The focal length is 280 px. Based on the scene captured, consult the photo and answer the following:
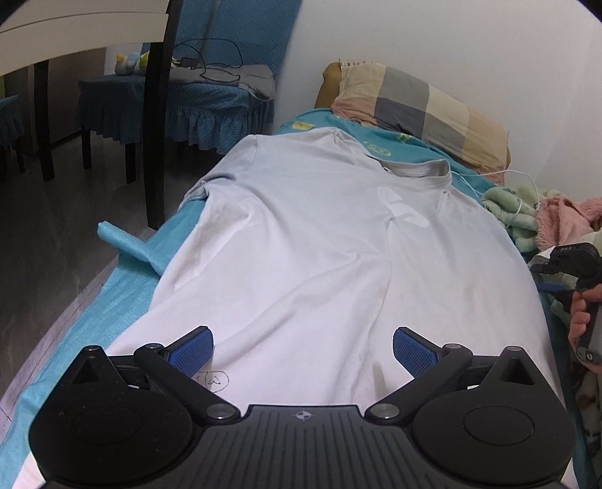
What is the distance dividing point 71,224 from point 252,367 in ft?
3.237

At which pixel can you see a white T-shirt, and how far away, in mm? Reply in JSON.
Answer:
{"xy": [320, 245], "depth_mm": 274}

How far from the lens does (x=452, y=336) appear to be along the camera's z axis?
0.231 meters

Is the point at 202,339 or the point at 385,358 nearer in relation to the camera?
the point at 202,339

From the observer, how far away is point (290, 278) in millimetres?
230

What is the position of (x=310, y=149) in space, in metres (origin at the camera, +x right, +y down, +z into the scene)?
(0.011, -0.194, 0.456)

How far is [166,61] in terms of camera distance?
1.591ft

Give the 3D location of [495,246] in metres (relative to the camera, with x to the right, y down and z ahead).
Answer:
(0.328, -0.027, 0.398)

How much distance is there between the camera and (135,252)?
20.6cm

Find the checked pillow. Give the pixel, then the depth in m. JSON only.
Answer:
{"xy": [421, 109], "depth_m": 0.792}

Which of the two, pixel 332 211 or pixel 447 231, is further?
pixel 447 231

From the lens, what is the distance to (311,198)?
344mm

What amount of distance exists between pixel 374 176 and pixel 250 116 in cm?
65.3

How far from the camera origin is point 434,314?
247 millimetres

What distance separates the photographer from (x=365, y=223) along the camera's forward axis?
0.331 metres

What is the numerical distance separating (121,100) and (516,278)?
47.82 inches

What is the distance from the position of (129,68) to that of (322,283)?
1.192 meters

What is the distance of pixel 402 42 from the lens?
2.733 feet

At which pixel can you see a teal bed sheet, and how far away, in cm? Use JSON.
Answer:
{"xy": [124, 297], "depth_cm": 19.9}

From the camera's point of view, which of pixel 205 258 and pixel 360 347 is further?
pixel 205 258
